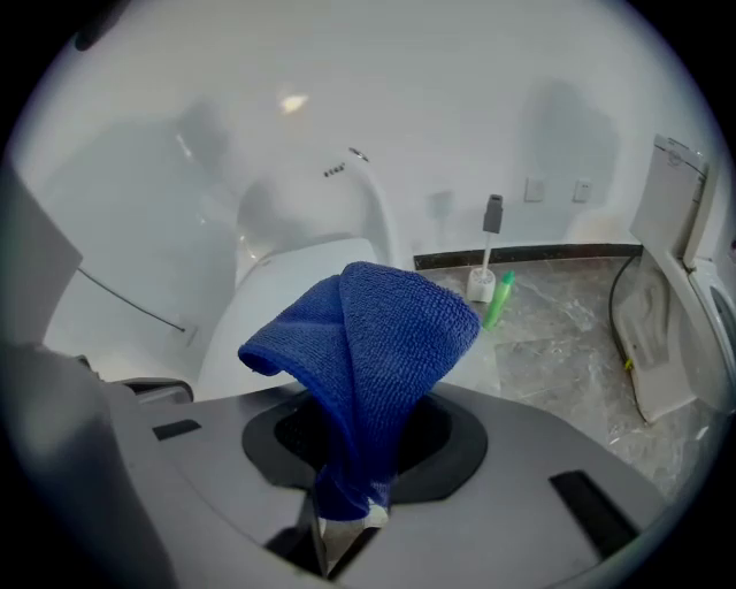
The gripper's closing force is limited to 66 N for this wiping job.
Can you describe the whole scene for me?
A gripper holds a folded blue cloth in front of a white bathtub. To the right, a brush in a white holder and a green bottle stand on a grey tiled floor near a white toilet. The walls are white, with a dark strip along the bottom.
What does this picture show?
It shows a wide-angle view from a gripper holding up a blue cloth in a white-walled room with a tiled floor.
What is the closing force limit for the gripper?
The closing force is limited to 66 N.
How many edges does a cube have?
Twelve edges
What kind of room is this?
A bathroom
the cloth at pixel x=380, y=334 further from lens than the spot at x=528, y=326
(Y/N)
N
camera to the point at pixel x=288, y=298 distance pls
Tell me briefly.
The depth at the point at pixel x=288, y=298 is 29 centimeters.
